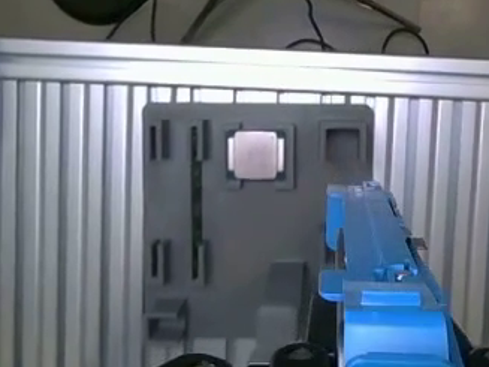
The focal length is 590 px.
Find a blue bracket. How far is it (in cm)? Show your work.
Position in the image: (400, 345)
Edges: (342, 339), (450, 320)
Apparent size = √((450 − 342)² + (339 − 320)²) = 110 px
Physical size ≈ 2.1 cm
Distance from the camera = focal length × physical size / apparent size = 590 × 2.1 / 110 = 11.3 cm
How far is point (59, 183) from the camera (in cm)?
53.4
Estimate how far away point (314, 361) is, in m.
0.111
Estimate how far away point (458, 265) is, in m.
0.546
